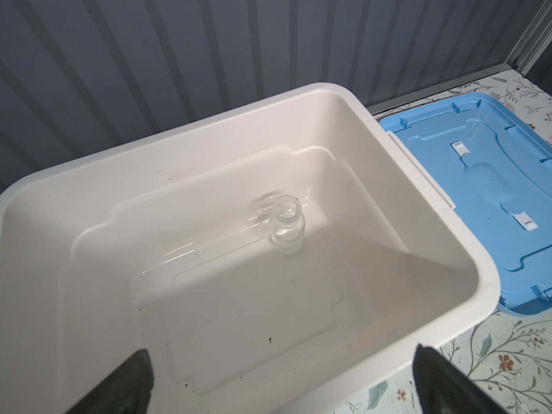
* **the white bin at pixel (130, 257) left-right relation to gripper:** Left
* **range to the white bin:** 32 cm
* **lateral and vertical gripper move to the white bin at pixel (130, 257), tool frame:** Left by 18 cm; down by 11 cm
